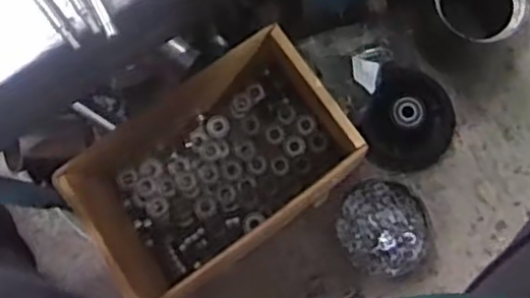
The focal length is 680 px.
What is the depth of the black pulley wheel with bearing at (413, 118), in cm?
95.3
